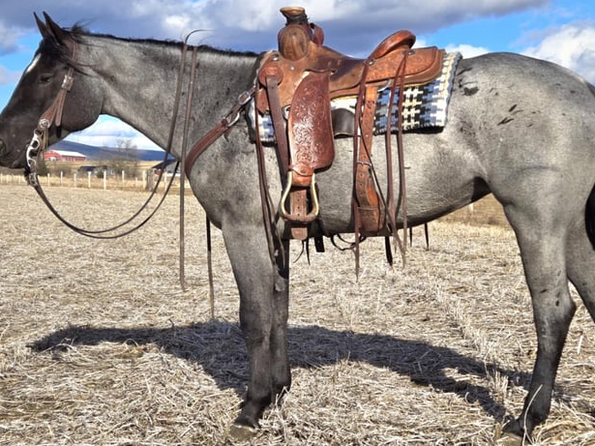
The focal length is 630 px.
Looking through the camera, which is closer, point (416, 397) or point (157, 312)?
point (416, 397)

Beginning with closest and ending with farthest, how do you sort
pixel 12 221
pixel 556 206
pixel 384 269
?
pixel 556 206
pixel 384 269
pixel 12 221

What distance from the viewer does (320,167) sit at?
4.34 meters

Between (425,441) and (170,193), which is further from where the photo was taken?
(170,193)

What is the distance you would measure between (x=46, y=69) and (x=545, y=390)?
439 cm

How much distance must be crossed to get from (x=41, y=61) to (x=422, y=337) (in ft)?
15.0

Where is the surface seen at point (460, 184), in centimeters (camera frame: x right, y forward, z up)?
(111, 429, 27)

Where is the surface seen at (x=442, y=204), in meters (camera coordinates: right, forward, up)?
(1.02, 4.41, 0.13)

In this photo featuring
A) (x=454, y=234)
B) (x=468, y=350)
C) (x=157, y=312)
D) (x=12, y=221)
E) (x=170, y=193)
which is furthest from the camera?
(x=170, y=193)

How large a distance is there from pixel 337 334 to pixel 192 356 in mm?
1666

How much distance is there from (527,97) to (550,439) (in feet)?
7.47

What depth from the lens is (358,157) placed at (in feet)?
14.1

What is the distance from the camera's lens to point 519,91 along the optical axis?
407 cm

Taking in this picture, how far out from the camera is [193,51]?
505 cm

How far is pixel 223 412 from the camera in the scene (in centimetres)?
485

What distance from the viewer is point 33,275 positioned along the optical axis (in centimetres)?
1113

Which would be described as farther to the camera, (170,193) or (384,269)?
(170,193)

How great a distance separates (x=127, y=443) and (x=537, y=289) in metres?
2.92

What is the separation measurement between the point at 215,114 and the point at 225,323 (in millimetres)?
3432

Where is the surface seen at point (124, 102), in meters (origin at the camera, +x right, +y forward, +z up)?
(-1.41, 5.17, 0.99)

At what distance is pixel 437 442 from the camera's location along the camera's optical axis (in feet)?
13.6

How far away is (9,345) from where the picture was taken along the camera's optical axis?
6.53m

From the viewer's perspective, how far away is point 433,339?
6730 mm
